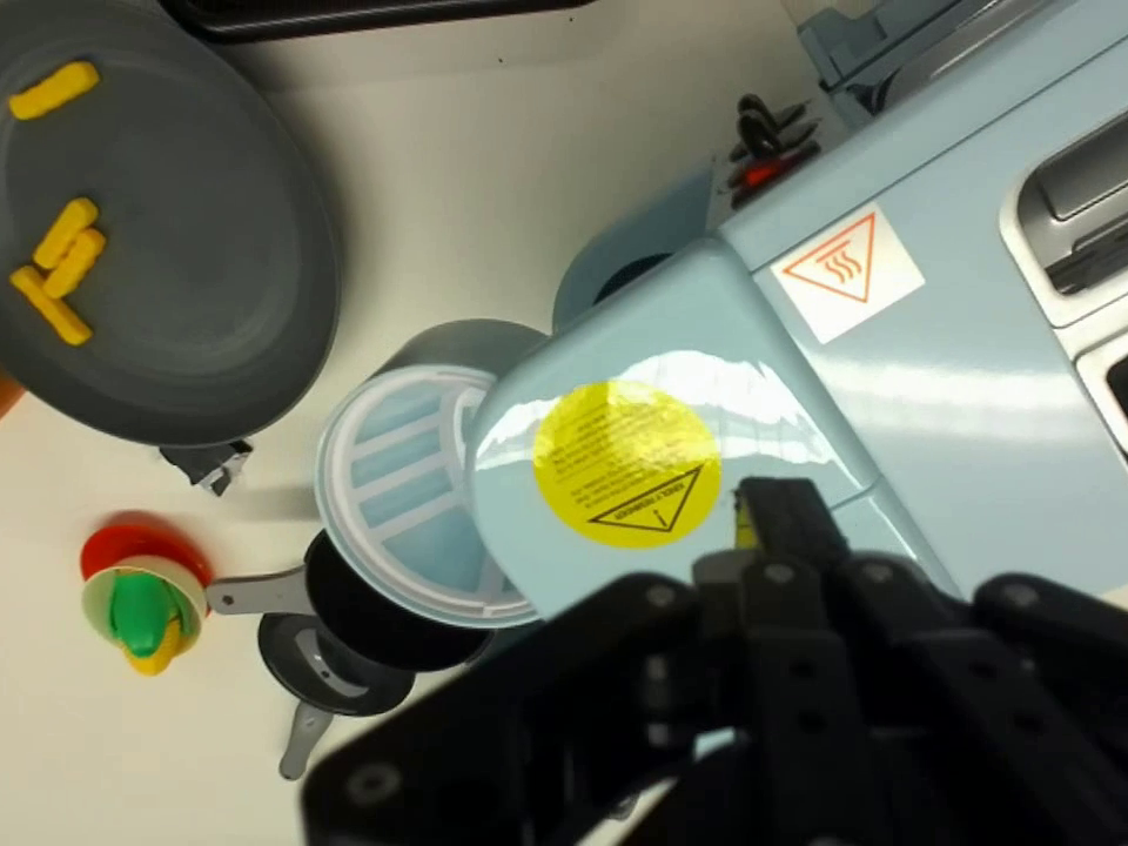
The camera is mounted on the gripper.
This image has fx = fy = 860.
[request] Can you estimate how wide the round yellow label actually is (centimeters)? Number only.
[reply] 6.5
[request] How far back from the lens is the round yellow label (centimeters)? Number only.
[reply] 28.9
